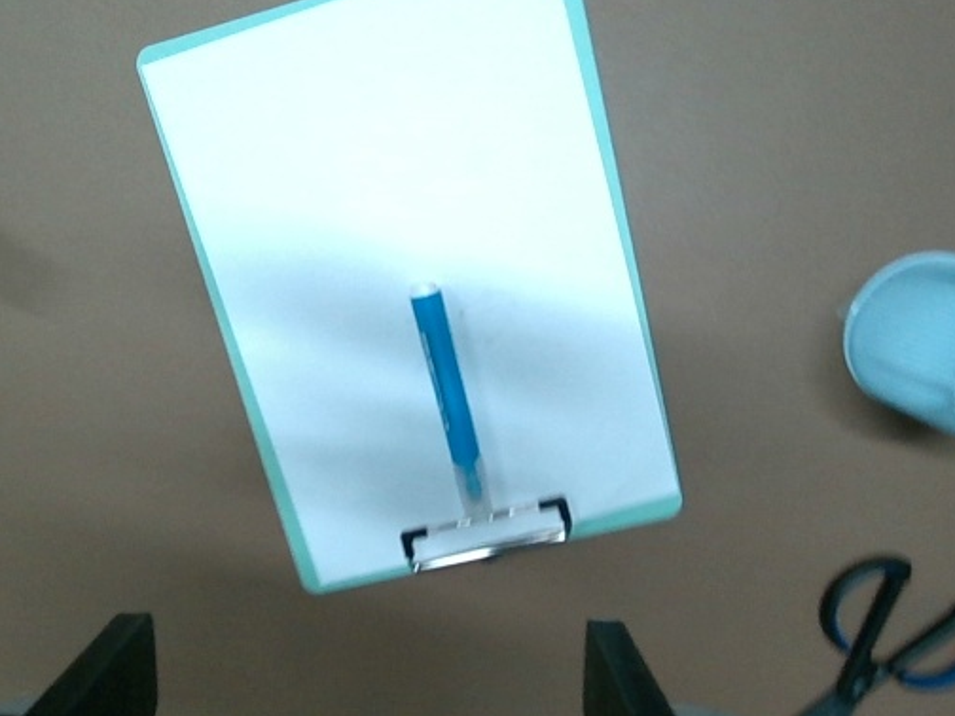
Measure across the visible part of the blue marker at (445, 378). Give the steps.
Actual size: about 13.4 cm
Edges: (422, 284), (481, 518)
Apparent size = sqrt((481 - 422)^2 + (518 - 284)^2) = 241 px
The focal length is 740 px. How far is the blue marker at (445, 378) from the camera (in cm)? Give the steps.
Distance = focal length * actual size / apparent size = 740 * 13.4 / 241 = 41.1 cm
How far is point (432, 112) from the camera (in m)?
0.368
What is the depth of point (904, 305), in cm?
34.1
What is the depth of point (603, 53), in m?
0.360
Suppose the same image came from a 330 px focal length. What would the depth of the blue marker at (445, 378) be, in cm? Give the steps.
Distance = focal length * actual size / apparent size = 330 * 13.4 / 241 = 18.3 cm
